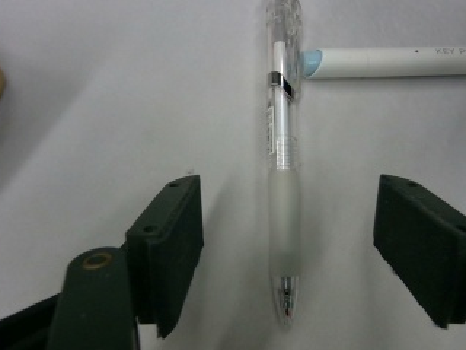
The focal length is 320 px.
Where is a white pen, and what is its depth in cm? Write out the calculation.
Pixel: (283, 22)
Opposite edges: (270, 162), (297, 162)
Apparent size = 297 - 270 = 27 px
True size ≈ 1.2 cm
Depth = focal length × true size / apparent size = 320 × 1.2 / 27 = 14.2 cm
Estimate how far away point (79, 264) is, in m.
0.060
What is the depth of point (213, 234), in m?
0.122
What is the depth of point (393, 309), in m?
0.121
